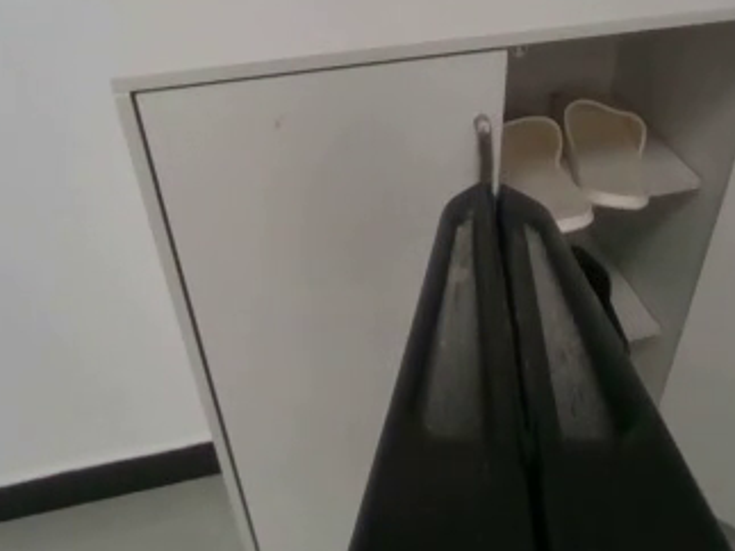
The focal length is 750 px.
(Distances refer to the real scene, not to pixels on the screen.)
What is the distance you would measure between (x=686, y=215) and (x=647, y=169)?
63 millimetres

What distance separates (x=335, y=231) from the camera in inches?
20.57

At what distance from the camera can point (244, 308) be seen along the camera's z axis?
545 mm

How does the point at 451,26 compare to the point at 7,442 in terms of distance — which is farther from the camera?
the point at 7,442

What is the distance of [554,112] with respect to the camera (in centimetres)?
78.3

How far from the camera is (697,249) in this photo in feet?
2.296

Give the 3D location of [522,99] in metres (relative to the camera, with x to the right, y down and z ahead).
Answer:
(0.172, -0.195, 0.804)

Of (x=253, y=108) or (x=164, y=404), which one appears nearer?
(x=253, y=108)

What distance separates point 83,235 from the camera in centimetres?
80.0

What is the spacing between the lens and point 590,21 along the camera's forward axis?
0.461 m

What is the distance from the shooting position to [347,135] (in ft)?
1.563

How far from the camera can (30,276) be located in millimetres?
818

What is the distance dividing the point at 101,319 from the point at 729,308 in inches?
26.48

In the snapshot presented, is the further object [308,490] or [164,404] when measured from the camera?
[164,404]

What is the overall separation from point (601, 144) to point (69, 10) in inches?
19.41

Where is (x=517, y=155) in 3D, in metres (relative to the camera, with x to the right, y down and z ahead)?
(0.138, -0.110, 0.670)

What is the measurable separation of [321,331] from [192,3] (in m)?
0.253

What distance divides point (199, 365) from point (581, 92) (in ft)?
1.702

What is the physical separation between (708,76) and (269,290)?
0.425 metres

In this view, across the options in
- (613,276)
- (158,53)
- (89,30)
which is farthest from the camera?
(613,276)

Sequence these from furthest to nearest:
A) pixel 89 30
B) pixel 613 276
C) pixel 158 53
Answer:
pixel 613 276 → pixel 89 30 → pixel 158 53

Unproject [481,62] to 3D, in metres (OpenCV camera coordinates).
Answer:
(0.073, -0.136, 0.466)

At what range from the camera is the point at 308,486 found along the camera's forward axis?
0.712 m
